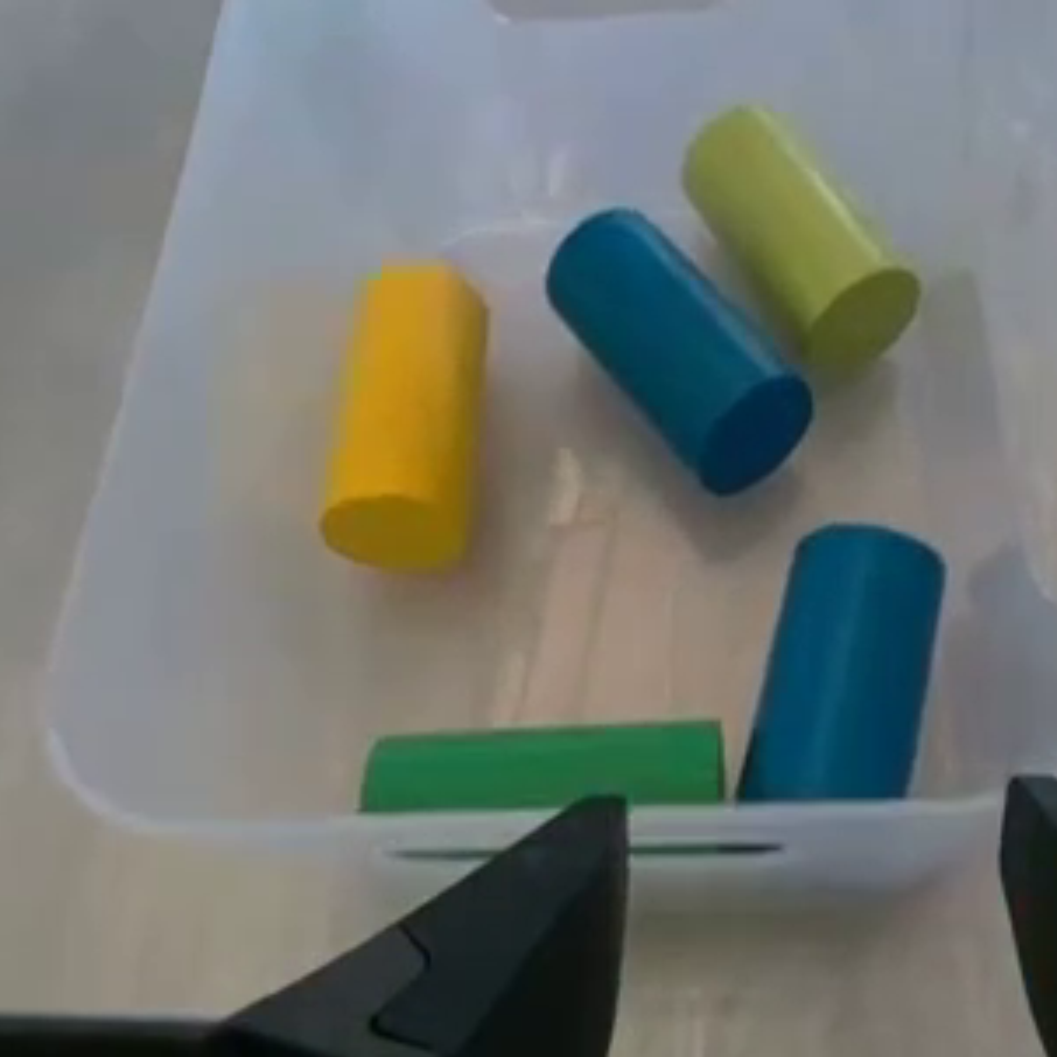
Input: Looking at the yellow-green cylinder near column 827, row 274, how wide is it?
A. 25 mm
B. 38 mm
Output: A
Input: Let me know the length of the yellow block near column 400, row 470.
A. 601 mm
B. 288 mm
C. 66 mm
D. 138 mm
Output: C
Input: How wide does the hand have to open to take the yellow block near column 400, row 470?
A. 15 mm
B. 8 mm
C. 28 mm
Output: C
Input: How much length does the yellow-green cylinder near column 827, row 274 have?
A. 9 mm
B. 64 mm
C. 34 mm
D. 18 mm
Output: B
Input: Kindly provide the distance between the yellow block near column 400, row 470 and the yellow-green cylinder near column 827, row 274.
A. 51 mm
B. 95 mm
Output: B
